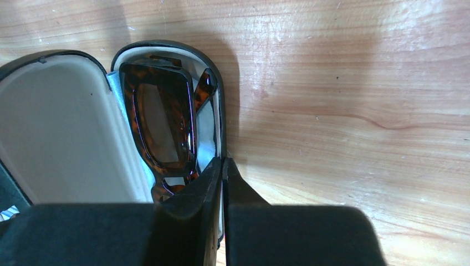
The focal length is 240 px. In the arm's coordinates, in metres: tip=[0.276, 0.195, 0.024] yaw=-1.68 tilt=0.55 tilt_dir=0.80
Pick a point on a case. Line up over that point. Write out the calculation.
Case: pixel (72, 162)
Going straight down, the gripper lands at: (228, 157)
Offset right in the image ≈ -0.055 m
Offset up in the image ≈ 0.020 m (measured parallel to the ground, though from here the point appears below the landing spot)
Image right, in the arm's axes = (cos(yaw), sin(yaw)) = (cos(-1.68), sin(-1.68)) = (-0.109, -0.994)
Image up, in the arm's axes = (-sin(yaw), cos(yaw)) = (0.994, -0.109)
Move = offset right × image right + offset up × image up = -0.055 × (-0.109, -0.994) + 0.020 × (0.994, -0.109) = (0.026, 0.052) m
New position = tip + move = (0.276, 0.195) + (0.026, 0.052) = (0.302, 0.247) m
Distance to move = √(0.026² + 0.052²) = 0.058 m
Lined up already (within 0.02 m)? 0.058 ≥ 0.02, so no
